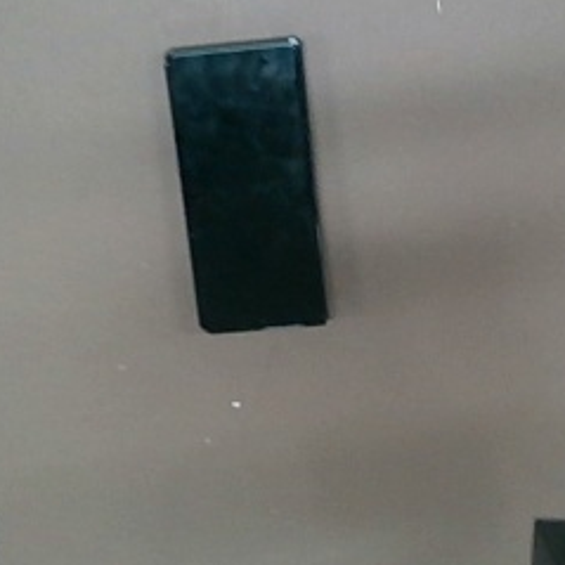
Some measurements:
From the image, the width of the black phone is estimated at 0.070 meters.
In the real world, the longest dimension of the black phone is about 0.156 meters.
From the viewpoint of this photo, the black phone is 0.479 meters away.
